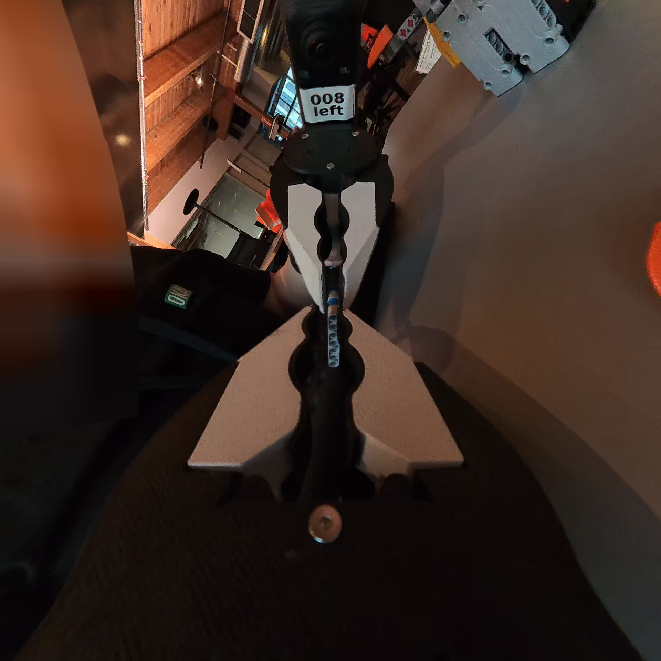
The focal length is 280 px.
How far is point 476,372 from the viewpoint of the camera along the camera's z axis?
0.126 m

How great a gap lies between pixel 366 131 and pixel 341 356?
18.0cm

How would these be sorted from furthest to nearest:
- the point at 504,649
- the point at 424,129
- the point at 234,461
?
the point at 424,129, the point at 234,461, the point at 504,649

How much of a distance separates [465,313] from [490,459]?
0.099m

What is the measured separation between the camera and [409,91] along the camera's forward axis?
385.1 cm

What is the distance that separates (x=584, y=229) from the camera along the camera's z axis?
11.3 centimetres

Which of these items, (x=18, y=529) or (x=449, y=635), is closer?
(x=449, y=635)

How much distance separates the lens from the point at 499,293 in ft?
0.443

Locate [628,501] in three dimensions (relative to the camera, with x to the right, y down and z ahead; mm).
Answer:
(76, 44, 71)

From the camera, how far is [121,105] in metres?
2.849

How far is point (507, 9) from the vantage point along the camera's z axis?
169 millimetres

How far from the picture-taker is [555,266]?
0.383ft

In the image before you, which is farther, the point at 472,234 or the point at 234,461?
the point at 472,234

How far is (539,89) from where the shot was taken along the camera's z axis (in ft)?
0.596

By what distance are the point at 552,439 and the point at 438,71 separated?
0.539 metres

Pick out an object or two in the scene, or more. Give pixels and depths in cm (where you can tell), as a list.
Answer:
- grey motor-like block (501, 39): 19.3 cm
- black garment (200, 286): 37.1 cm
- pin (333, 298): 16.7 cm
- thin grey perforated beam (333, 343)
- table (518, 286): 12.8 cm

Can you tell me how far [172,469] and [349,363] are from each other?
0.204ft

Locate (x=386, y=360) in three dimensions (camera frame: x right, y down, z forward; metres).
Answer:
(0.019, 0.010, 0.095)
